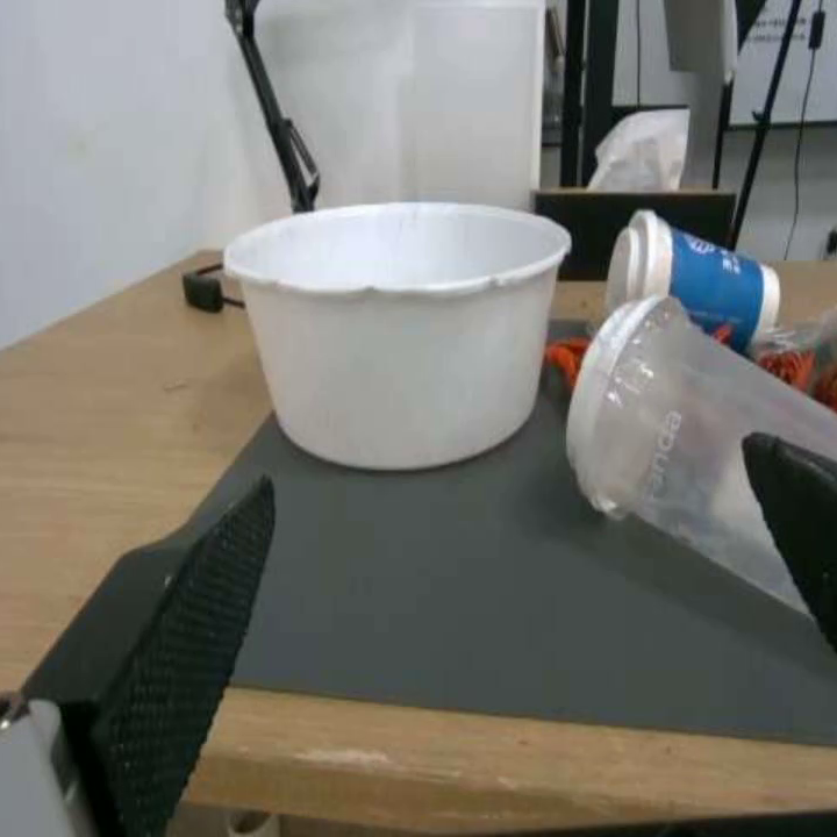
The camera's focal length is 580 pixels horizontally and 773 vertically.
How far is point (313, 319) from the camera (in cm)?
30.0
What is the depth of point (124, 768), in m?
0.073
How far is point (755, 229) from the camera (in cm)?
261.1
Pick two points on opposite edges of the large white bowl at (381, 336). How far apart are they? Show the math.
Physical span ≈ 17.3 cm
Edge pixels: (256, 336), (545, 336)
Span in the image = 545 - 256 = 289 px
